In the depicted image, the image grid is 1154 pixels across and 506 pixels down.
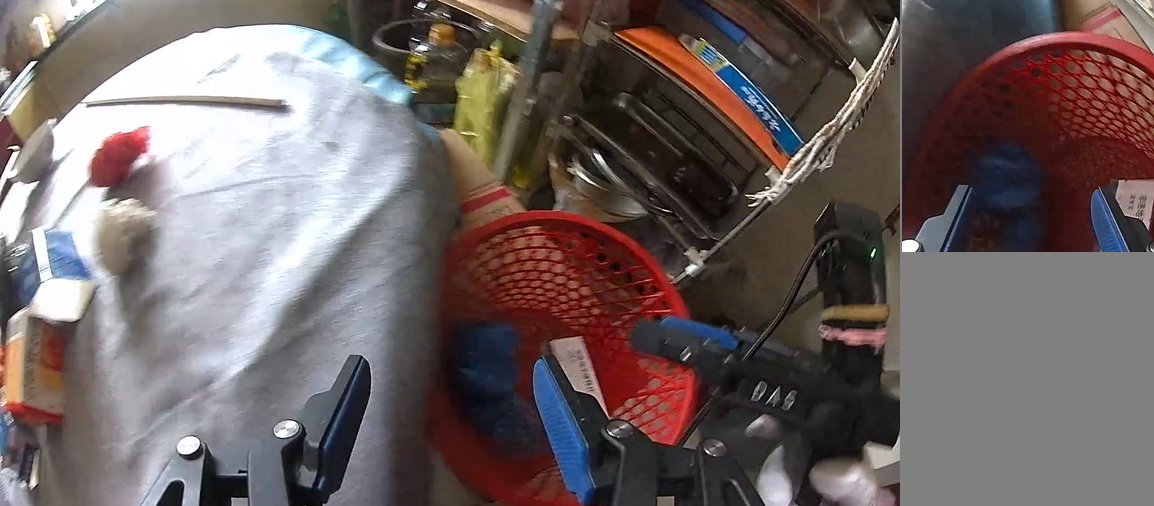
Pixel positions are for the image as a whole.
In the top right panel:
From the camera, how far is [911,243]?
0.265 feet

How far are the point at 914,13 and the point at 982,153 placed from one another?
0.471ft

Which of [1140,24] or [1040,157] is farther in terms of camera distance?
[1140,24]

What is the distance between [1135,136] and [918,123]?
0.196 m

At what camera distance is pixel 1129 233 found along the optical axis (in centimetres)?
8.9

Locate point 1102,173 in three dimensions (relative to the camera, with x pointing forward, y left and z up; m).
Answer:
(0.287, -0.076, -0.049)

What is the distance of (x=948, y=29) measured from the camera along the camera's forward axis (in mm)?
247

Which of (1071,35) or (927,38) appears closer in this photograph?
(1071,35)

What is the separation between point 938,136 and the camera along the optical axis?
24.7 centimetres

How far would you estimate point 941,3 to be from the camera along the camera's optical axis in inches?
10.05

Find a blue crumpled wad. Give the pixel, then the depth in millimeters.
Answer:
(1009, 177), 258 millimeters

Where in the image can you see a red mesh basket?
[1092, 57]

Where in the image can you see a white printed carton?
[1137, 200]

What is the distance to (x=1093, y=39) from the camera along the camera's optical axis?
0.194 meters

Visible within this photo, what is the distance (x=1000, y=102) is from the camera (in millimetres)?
262

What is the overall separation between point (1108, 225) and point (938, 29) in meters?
0.214

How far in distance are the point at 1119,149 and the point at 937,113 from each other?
0.181 meters

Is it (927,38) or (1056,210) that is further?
(1056,210)

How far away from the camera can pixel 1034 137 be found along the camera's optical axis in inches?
11.66

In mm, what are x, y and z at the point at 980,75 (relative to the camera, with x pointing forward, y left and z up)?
(243, 40, 43)
